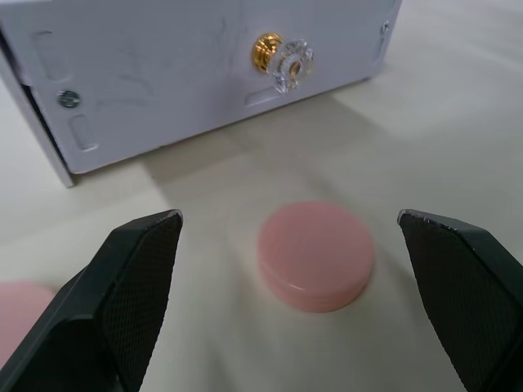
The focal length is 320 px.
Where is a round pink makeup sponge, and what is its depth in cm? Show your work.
Position in the image: (315, 247)
Edge pixels: (258, 256), (373, 256)
Size in the image = 373 - 258 = 115 px
Physical size ≈ 5.3 cm
Distance from the camera = focal length × physical size / size in the image = 320 × 5.3 / 115 = 14.7 cm
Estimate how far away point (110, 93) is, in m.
0.17
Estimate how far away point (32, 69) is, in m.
0.15
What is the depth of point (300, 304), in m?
0.14
